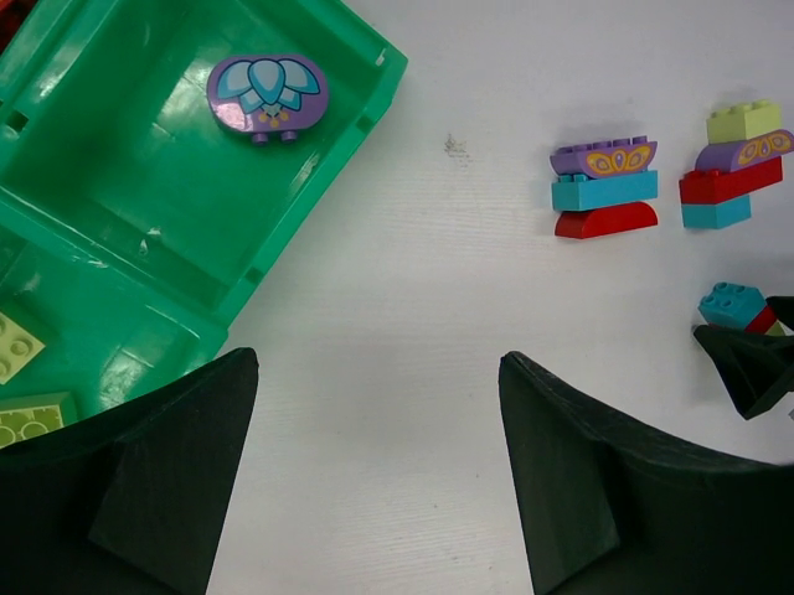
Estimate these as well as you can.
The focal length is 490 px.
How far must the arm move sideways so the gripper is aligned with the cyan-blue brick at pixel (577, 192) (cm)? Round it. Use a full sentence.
The side offset from the fingertips to the cyan-blue brick at pixel (577, 192) works out to 13 cm to the right.
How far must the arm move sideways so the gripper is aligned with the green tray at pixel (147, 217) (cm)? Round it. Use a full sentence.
The side offset from the fingertips to the green tray at pixel (147, 217) works out to 14 cm to the left.
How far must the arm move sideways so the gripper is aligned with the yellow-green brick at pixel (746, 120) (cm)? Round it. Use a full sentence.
The side offset from the fingertips to the yellow-green brick at pixel (746, 120) works out to 25 cm to the right.
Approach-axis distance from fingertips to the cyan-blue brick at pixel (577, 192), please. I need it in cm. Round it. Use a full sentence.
The fingertips would draw even with the cyan-blue brick at pixel (577, 192) after a forward move of 18 cm.
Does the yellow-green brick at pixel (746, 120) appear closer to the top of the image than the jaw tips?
Yes.
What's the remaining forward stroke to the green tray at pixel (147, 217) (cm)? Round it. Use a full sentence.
The gripper's remaining advance to be level with the green tray at pixel (147, 217) is 13 cm.
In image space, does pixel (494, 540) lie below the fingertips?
Yes.
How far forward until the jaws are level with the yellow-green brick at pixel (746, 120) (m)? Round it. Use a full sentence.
Moving straight along its axis, the tool tip reaches the level of the yellow-green brick at pixel (746, 120) after 0.23 m.
